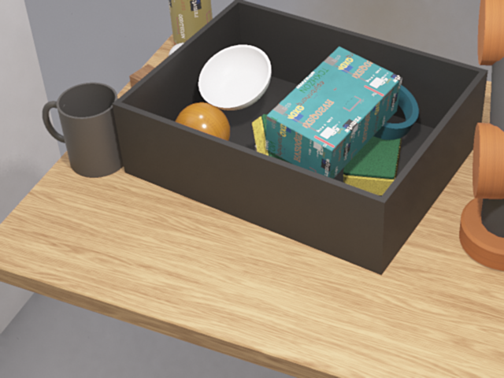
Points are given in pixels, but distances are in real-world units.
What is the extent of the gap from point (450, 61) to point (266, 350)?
0.48m

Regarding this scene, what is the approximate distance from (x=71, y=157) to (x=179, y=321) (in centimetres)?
32.9

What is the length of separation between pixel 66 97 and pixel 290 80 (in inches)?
13.84

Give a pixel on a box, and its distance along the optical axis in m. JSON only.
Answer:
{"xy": [332, 113], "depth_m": 1.251}

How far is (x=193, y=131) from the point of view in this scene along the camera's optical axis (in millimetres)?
1275

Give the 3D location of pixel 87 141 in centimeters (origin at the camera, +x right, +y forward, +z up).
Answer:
(-22.3, 136.1, 6.4)

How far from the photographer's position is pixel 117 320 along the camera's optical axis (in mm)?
2055

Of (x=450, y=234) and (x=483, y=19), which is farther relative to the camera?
(x=450, y=234)

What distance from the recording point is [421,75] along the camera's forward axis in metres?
1.40

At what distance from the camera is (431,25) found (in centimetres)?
281.2

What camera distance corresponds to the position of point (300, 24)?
57.61 inches

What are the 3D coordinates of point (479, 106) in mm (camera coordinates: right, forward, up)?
(308, 1363, 111)

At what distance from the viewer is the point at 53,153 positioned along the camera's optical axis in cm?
206.7

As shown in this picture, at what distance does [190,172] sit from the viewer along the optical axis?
132.4cm

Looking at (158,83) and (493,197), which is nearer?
(493,197)

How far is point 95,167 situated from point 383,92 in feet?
1.34

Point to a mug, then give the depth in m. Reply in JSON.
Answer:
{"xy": [88, 133], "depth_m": 1.352}

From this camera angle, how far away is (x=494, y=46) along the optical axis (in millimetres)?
1148

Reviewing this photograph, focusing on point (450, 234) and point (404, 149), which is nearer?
point (450, 234)
